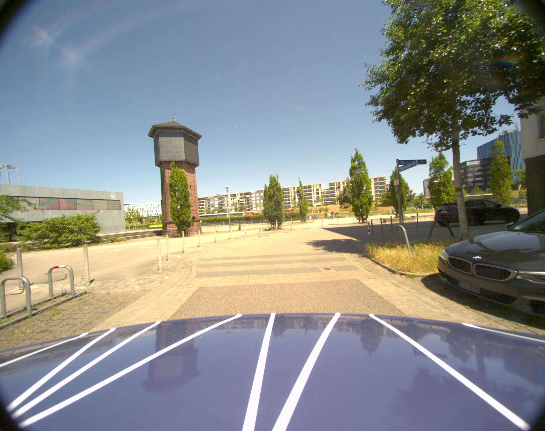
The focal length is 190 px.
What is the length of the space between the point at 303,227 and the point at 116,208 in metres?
40.1

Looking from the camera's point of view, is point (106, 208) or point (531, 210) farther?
point (106, 208)

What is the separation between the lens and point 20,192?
28.3 metres

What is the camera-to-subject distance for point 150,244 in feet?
45.2

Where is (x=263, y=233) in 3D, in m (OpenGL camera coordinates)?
(-0.90, -1.38, -16.81)

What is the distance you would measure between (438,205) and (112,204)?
53.2 metres

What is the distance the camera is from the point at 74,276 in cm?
612

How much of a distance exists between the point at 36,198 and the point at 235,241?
38.5 meters

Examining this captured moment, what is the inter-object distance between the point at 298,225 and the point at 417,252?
19.2m

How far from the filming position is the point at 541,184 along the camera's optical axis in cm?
742

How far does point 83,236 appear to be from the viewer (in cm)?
1506

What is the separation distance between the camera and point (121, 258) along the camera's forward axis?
343 inches

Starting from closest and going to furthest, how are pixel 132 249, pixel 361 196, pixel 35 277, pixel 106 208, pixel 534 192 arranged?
pixel 35 277, pixel 534 192, pixel 132 249, pixel 361 196, pixel 106 208

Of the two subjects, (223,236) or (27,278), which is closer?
(27,278)

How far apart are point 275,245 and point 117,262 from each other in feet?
22.7

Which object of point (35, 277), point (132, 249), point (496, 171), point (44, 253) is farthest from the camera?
point (496, 171)

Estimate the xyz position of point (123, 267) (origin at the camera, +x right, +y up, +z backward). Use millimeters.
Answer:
(-5451, -1806, -6945)

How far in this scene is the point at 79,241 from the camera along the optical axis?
15387 millimetres

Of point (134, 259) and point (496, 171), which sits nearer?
point (134, 259)

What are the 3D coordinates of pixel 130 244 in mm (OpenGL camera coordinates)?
(-11233, -2114, -14998)

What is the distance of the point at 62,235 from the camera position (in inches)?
619

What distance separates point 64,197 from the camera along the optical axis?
32.4 meters

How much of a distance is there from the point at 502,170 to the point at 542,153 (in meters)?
19.8
